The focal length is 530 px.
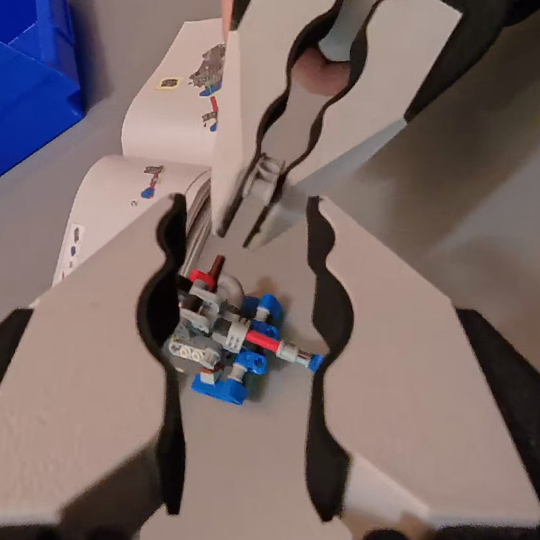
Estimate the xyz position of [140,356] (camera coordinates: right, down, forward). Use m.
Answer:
(-0.021, 0.014, 0.085)

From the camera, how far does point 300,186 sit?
0.17 meters

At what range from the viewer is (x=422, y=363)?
0.281 ft

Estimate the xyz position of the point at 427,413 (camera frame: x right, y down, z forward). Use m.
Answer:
(0.022, 0.020, 0.077)

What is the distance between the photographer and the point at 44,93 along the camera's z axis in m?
0.41

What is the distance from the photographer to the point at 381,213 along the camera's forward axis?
11.21 inches

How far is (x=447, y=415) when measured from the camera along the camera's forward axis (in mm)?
77

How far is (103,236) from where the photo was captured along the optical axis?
0.35m

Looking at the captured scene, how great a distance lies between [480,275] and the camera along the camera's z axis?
0.820 feet

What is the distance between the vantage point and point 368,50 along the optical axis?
170mm

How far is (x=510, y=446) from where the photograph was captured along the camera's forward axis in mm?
73
